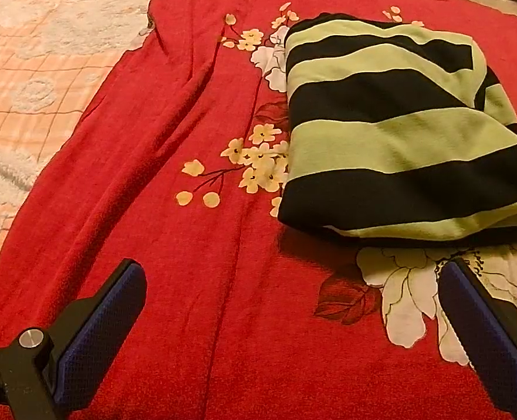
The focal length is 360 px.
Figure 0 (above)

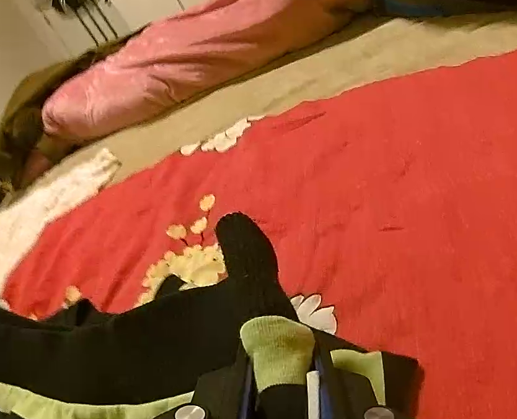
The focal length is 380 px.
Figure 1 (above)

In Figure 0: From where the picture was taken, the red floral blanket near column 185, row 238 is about ten inches away.
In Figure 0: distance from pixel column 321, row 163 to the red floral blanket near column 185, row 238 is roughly four inches
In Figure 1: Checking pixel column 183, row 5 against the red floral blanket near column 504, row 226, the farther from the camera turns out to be pixel column 183, row 5.
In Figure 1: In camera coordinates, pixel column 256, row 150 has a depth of fifteen inches.
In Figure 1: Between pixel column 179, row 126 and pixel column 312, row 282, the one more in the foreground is pixel column 312, row 282.
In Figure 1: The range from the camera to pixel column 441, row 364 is six inches.
